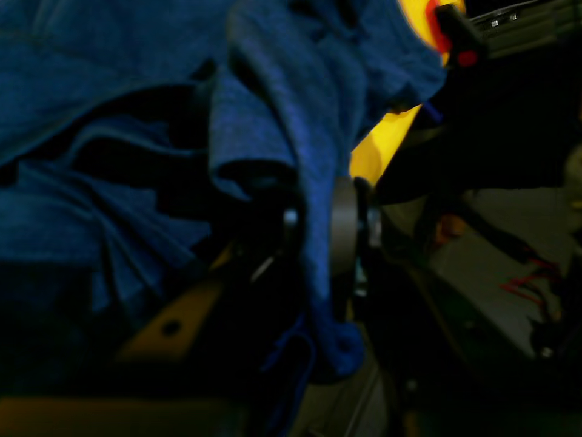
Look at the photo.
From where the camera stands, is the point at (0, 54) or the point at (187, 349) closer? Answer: point at (187, 349)
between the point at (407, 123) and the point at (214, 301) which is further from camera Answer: point at (407, 123)
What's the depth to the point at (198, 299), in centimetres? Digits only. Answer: 7.3
